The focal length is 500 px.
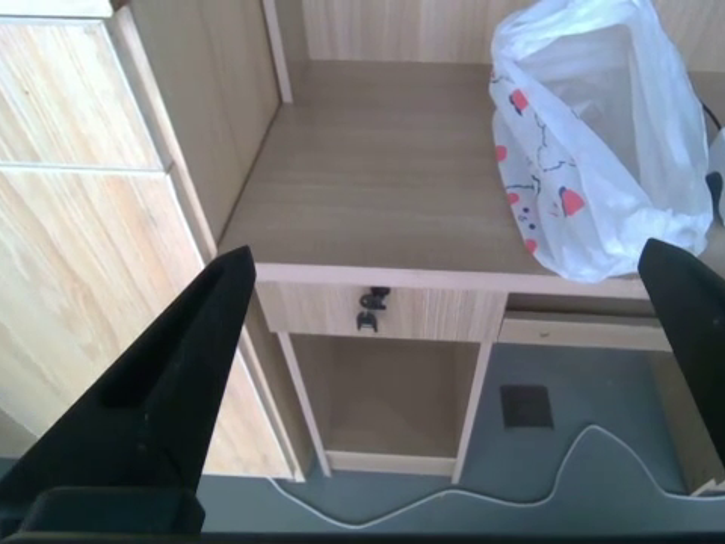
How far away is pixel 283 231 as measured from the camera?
557mm

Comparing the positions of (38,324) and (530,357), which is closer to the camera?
(38,324)

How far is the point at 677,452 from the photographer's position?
100.5cm

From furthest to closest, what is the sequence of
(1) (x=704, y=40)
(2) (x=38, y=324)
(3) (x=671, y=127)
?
(1) (x=704, y=40) → (2) (x=38, y=324) → (3) (x=671, y=127)

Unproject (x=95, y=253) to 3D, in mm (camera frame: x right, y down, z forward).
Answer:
(-277, -19, 543)

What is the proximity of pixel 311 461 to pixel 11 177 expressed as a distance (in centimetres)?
74.9

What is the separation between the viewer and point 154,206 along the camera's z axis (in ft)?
1.60

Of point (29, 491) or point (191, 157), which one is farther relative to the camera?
point (191, 157)

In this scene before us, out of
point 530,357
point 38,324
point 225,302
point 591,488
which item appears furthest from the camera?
point 530,357

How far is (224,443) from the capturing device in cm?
87.5

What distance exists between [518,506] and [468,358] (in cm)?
41.7

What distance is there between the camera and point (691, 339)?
0.10 meters

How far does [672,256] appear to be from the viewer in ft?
0.37

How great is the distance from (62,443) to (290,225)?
0.49 m

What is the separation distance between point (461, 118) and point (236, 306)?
0.62m

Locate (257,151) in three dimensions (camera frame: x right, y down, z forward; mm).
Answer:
(-132, -152, 649)

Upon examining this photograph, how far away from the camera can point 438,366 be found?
105.8 centimetres

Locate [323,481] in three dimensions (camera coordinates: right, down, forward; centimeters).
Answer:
(-7.7, 43.1, 102.8)

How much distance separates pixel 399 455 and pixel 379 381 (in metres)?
0.16

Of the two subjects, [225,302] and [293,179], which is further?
[293,179]

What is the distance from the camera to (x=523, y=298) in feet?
1.88

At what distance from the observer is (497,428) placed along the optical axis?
1.07m

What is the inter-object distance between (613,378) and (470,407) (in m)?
0.54
